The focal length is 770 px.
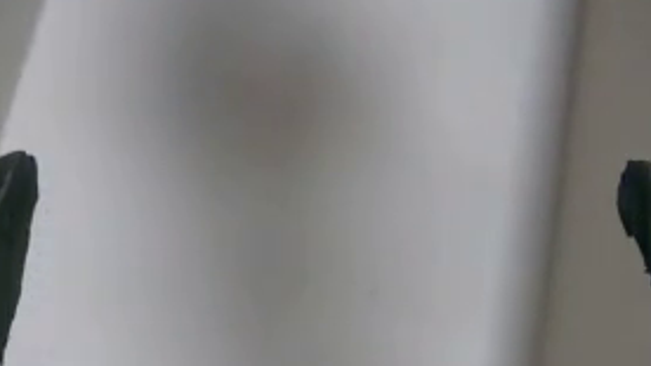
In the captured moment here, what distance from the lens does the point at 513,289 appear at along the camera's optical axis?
404 mm

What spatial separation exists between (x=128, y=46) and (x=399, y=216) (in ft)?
0.585

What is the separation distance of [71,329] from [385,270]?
0.168 metres

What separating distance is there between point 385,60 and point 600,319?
183 millimetres

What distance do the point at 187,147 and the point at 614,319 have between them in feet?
0.754

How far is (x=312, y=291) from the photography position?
0.404 m

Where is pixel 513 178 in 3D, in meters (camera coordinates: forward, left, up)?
(0.420, -0.100, 0.003)

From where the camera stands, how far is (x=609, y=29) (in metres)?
0.393

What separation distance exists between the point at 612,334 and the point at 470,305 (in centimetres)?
9.5

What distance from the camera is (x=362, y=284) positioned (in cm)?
40.6

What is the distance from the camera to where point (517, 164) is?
0.422 metres

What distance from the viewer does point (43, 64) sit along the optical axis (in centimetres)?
42.1

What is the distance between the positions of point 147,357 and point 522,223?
0.687 ft

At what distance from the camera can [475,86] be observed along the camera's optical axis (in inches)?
17.02

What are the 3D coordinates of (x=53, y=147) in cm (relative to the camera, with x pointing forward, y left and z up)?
(41.0, 14.9, 2.0)

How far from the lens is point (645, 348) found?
0.933ft

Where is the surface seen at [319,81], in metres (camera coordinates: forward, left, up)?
(0.430, 0.004, 0.057)

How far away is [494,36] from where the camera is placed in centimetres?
43.9
